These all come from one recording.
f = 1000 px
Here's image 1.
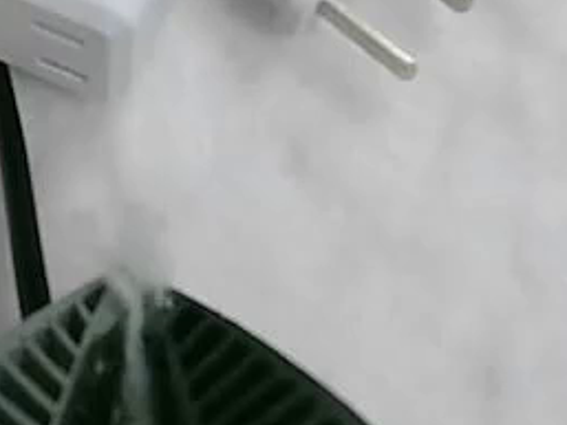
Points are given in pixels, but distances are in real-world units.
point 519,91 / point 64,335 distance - 10 cm.
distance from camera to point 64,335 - 12 cm.
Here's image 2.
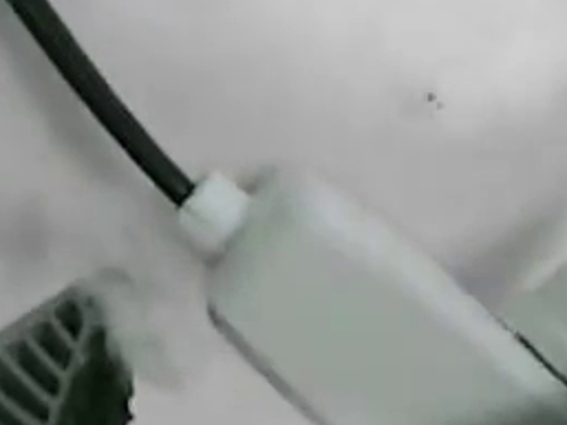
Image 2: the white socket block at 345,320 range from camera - 11 cm.
